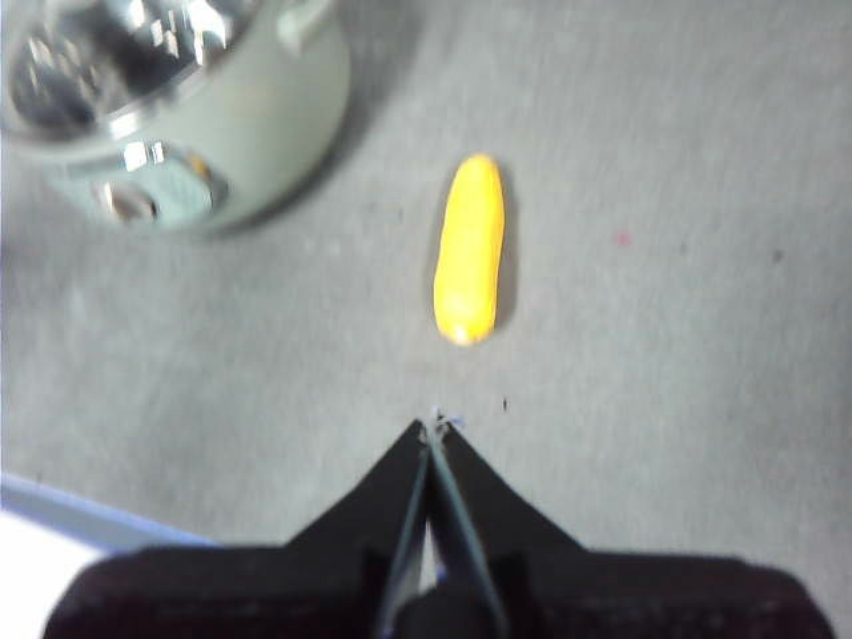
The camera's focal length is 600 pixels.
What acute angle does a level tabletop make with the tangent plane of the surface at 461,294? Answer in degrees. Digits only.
7
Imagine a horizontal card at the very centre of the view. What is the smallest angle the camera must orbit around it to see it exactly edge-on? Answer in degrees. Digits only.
64
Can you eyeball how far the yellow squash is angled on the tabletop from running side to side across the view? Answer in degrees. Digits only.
83
